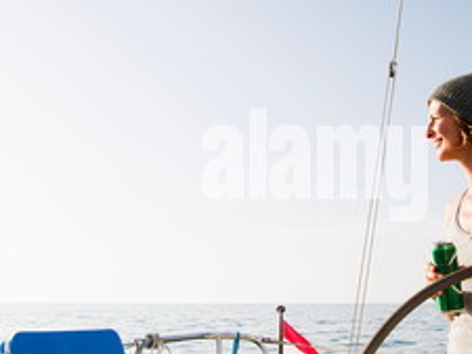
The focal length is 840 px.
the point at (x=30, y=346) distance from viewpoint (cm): 162
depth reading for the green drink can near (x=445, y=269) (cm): 198
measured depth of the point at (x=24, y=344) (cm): 160
